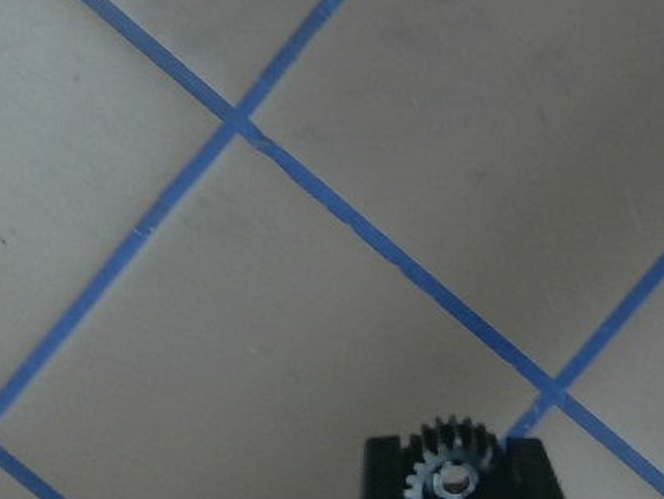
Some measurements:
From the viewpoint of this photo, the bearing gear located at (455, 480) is 14.7 centimeters away.
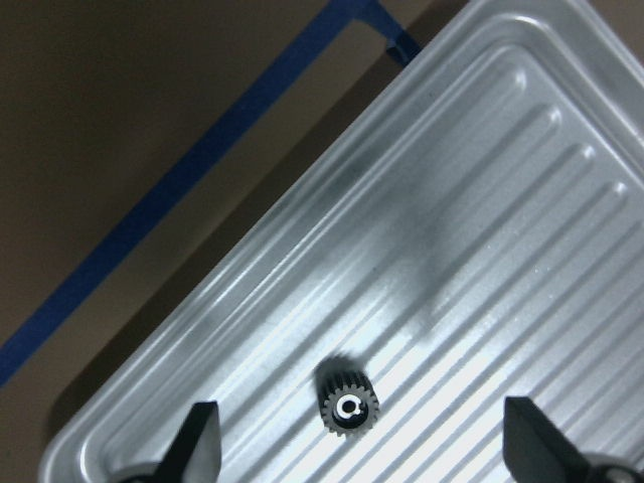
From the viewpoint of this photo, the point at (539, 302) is 18.0 centimeters away.
